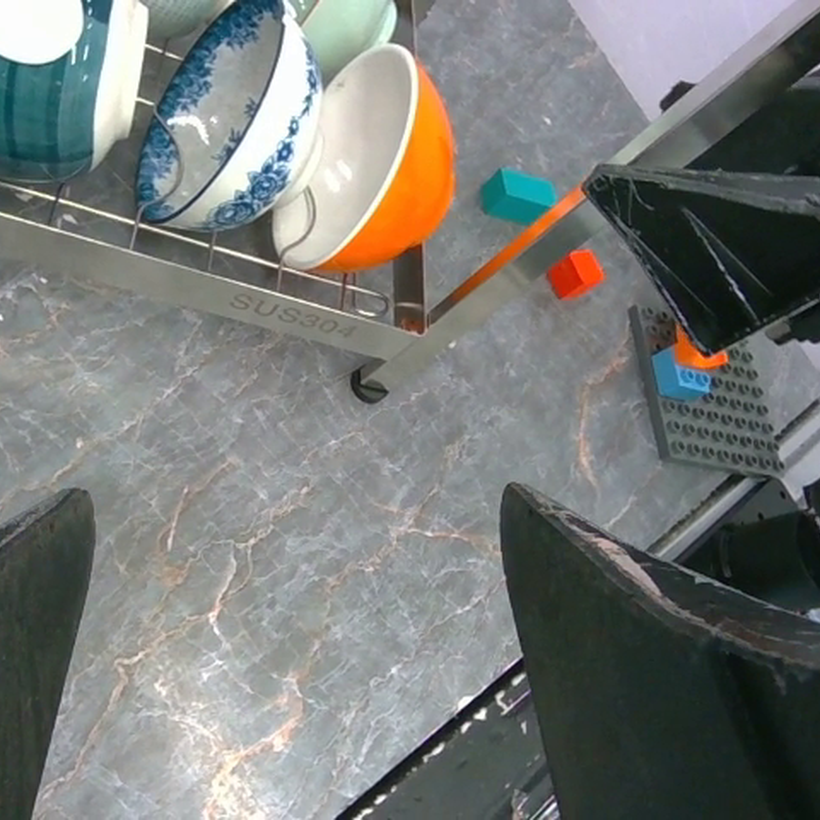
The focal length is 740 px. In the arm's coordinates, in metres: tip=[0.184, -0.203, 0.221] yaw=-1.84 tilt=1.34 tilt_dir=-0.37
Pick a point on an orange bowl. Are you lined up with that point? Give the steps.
Orange bowl: at (369, 209)
Spot straight below the gripper: (98, 642)
Error right in the picture ~ 0.077 m
Error up in the picture ~ 0.175 m
Picture right, in the arm's axes = (cos(yaw), sin(yaw)) = (cos(-1.84), sin(-1.84)) = (-0.266, -0.964)
Picture up, in the arm's axes = (-sin(yaw), cos(yaw)) = (0.964, -0.266)
Move = error right * picture right + error up * picture up = 0.077 * (-0.266, -0.964) + 0.175 * (0.964, -0.266) = (0.148, -0.121) m
Goal = tip + move = (0.184, -0.203) + (0.148, -0.121) = (0.332, -0.324) m
Distance to move = sqrt(0.148**2 + (-0.121)**2) = 0.191 m
Lined up (within 0.02 m)? 0.191 >= 0.02, so no
